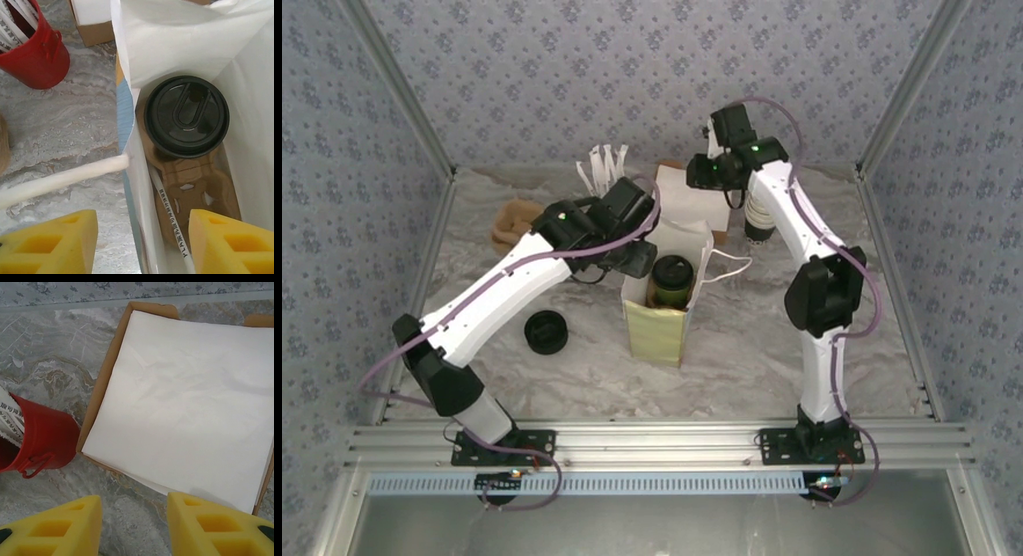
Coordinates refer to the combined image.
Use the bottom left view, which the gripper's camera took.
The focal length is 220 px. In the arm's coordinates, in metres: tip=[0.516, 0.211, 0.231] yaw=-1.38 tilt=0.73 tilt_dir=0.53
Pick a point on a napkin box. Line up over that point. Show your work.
Napkin box: pixel (193, 396)
Spot straight below the gripper: (176, 483)
Error right in the picture ≈ 0.026 m
Error up in the picture ≈ 0.099 m
Picture right, in the arm's axes = (cos(yaw), sin(yaw)) = (cos(-1.38), sin(-1.38)) = (0.190, -0.982)
Picture up, in the arm's axes = (-sin(yaw), cos(yaw)) = (0.982, 0.190)
Move = error right * picture right + error up * picture up = 0.026 * (0.190, -0.982) + 0.099 * (0.982, 0.190) = (0.102, -0.007) m
New position = tip + move = (0.516, 0.211) + (0.102, -0.007) = (0.618, 0.204) m
Length of the move = sqrt(0.102^2 + (-0.007)^2) = 0.102 m
Lined up before the move (within 0.02 m)? 0.102 >= 0.02, so no
